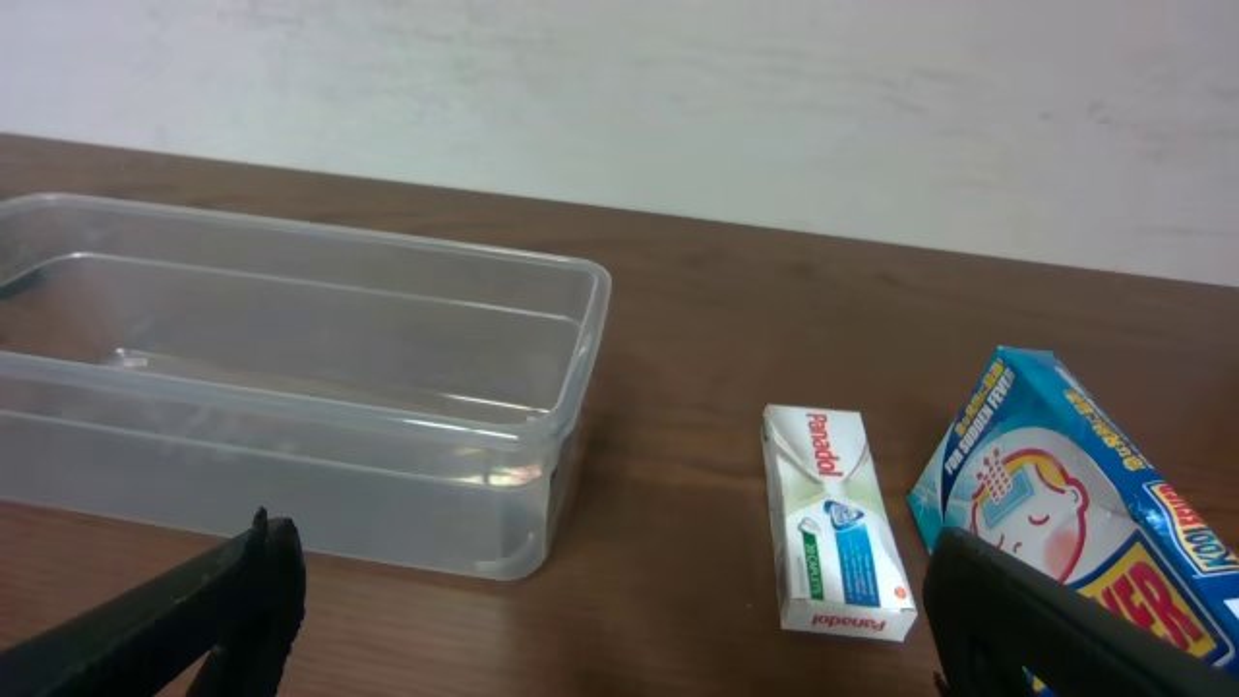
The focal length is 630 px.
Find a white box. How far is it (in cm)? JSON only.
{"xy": [845, 591], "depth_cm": 25.5}
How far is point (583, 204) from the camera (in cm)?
60.9
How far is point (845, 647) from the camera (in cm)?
26.2
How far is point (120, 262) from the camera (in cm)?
32.8
